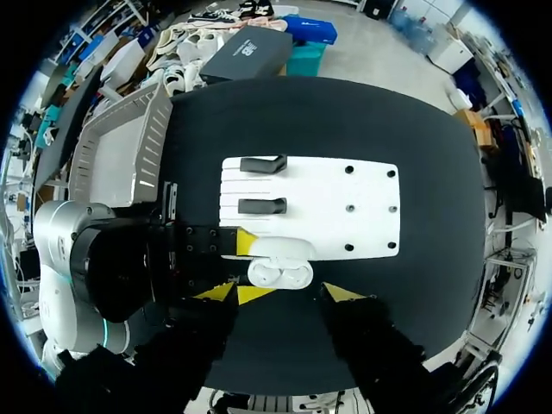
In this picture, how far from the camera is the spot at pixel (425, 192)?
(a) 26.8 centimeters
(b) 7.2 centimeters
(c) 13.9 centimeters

a

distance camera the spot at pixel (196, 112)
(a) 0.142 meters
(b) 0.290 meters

b

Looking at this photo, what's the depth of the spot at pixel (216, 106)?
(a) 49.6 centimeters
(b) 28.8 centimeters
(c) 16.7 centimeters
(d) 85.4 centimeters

b

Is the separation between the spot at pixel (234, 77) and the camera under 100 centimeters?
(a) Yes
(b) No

a

